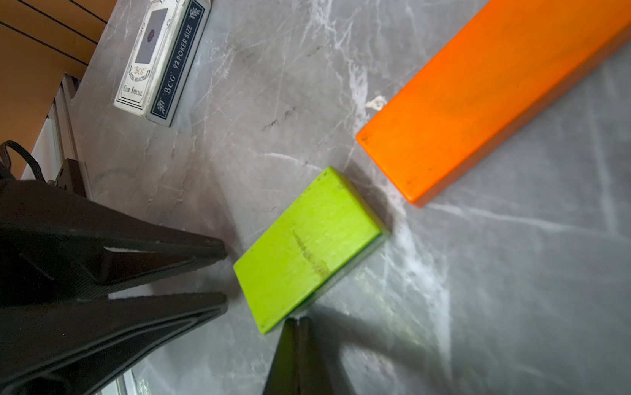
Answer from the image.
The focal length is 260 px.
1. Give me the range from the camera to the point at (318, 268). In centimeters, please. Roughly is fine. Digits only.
9
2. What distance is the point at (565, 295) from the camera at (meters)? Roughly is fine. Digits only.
0.07
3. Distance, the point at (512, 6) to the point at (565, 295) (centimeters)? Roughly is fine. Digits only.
7
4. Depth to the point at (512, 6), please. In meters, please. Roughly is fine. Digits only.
0.07
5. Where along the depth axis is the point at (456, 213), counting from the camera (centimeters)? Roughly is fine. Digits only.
8
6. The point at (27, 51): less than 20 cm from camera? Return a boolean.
false
